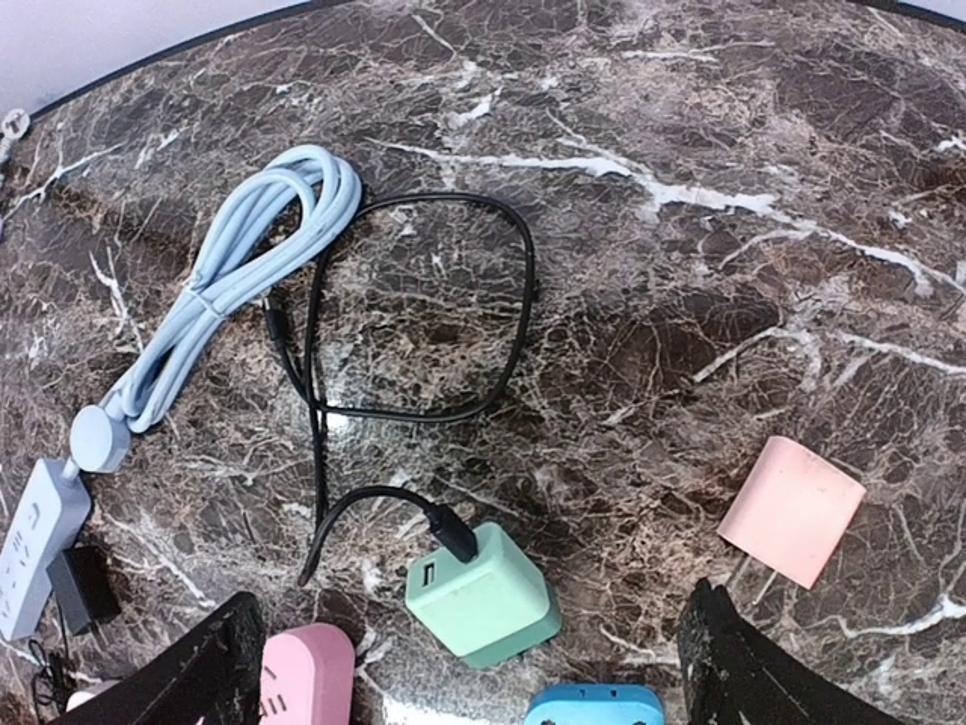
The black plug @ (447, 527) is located 6.8 cm from the end effector's fingertips.
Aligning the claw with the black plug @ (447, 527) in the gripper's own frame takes 0.8 cm left and 3.0 cm down.
